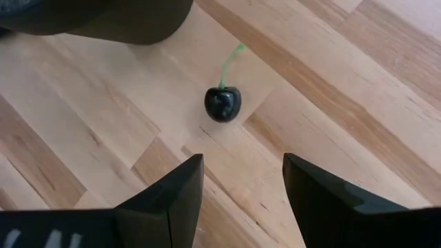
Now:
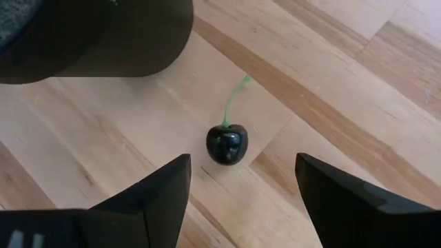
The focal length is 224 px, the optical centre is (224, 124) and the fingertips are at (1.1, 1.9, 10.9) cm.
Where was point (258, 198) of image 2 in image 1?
[249, 153]
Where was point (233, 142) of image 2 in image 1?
[228, 101]
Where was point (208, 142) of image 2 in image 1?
[206, 102]
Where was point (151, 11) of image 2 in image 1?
out of view
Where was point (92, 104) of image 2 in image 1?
[99, 70]
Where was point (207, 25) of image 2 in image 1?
out of view
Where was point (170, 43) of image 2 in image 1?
[174, 12]
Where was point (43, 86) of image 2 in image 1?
[51, 53]
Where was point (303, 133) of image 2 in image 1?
[290, 95]
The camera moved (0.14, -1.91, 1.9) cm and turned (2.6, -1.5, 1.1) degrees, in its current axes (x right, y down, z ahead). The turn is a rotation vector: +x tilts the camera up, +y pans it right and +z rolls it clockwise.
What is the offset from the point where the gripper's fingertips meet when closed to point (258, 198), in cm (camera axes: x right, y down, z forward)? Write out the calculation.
Match in image 1: (249, 153)
Lens distortion: small
With the camera's turn undone = (249, 153) rotated by (-2.6, 1.5, -1.1) degrees = (256, 163)
Disparity in y = 163 - 198 = -35 px
Pixels from centre = 163 - 124 = 39 px
Depth = (focal length * move down - pixels from centre * move ahead) / disparity = (224 * (-1.91) - 39 * 1.9) / (-35) = (-427.84 - 74.1) / (-35) = -501.94 / (-35) = 14.3 cm
Right of the camera = (x - centre x) * depth / focal length = (258 - 224) * 14.3 / 224 = 2.2 cm
Down from the camera = (y - centre y) * depth / focal length = (198 - 124) * 14.3 / 224 = 4.7 cm
From the fingertips = (right, down, depth) - fingertips = (2.2, 4.7, 14.3) - (1.1, 1.9, 10.9) = (1.1, 2.8, 3.4) cm
Between the fingers? no
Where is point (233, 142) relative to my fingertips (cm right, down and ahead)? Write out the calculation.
Match in image 1: (228, 101)
Lens distortion: small
With the camera's turn undone = (228, 101) rotated by (-2.6, 1.5, -1.1) degrees = (234, 111)
Disparity in y = 111 - 142 = -31 px
Pixels from centre = 111 - 124 = -13 px
Depth = (focal length * move down - pixels from centre * move ahead) / disparity = (224 * (-1.91) - (-13) * 1.9) / (-31) = (-427.84 - (-24.7)) / (-31) = -403.14 / (-31) = 13.0 cm
Right of the camera = (x - centre x) * depth / focal length = (233 - 224) * 13.0 / 224 = 0.5 cm
Down from the camera = (y - centre y) * depth / focal length = (142 - 124) * 13.0 / 224 = 1.0 cm
From the fingertips = (right, down, depth) - fingertips = (0.5, 1.0, 13.0) - (1.1, 1.9, 10.9) = (-0.6, -0.9, 2.1) cm
Between the fingers? no
